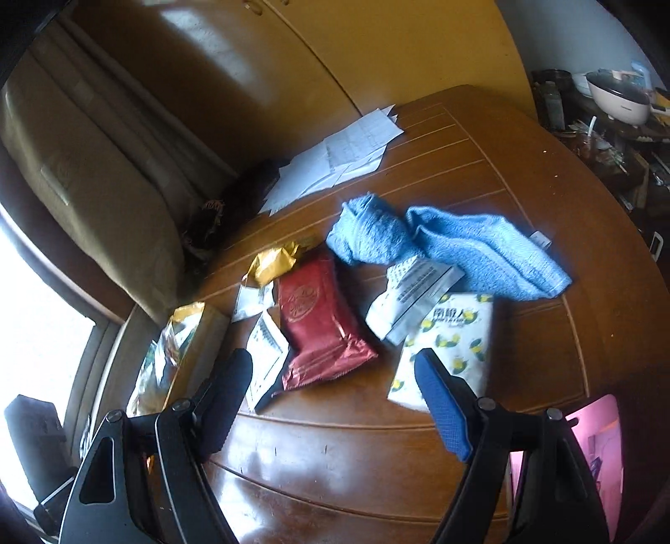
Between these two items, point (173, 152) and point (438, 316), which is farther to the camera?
point (173, 152)

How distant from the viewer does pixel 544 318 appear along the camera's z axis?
12.5cm

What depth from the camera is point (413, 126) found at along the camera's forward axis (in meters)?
0.376

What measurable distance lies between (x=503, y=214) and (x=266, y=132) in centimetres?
61.9

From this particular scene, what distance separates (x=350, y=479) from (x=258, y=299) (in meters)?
0.233

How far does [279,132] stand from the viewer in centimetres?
58.3

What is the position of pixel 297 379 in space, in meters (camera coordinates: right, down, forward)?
(-0.030, 0.078, 0.194)

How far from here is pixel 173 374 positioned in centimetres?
25.2

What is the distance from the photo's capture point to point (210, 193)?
0.652 m

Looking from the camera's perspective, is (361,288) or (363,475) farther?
(361,288)

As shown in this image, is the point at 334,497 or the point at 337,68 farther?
the point at 337,68

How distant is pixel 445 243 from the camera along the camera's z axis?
0.195 m

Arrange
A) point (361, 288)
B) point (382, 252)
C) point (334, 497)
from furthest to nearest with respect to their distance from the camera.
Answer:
point (361, 288) > point (382, 252) > point (334, 497)

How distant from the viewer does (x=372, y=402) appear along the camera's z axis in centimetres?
16.5

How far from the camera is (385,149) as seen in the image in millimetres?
374

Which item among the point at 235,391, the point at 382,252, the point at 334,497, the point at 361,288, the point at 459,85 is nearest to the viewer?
the point at 235,391

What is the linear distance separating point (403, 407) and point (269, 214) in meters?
0.437

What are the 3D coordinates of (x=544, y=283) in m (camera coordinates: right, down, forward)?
(0.141, 0.001, 0.130)

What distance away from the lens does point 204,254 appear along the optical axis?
552 mm

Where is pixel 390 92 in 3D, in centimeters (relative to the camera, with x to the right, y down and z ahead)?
(12.8, -43.4, 46.1)

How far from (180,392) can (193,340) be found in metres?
0.067

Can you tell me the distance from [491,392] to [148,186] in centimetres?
67.9

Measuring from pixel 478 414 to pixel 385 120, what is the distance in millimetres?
533
